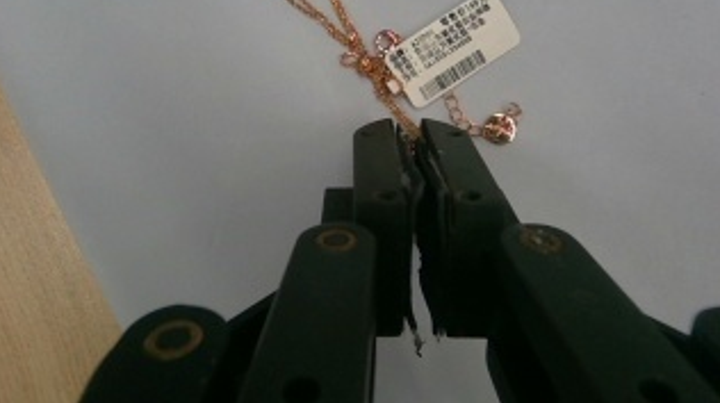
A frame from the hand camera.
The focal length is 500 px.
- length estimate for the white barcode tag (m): 0.031
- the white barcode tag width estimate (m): 0.015
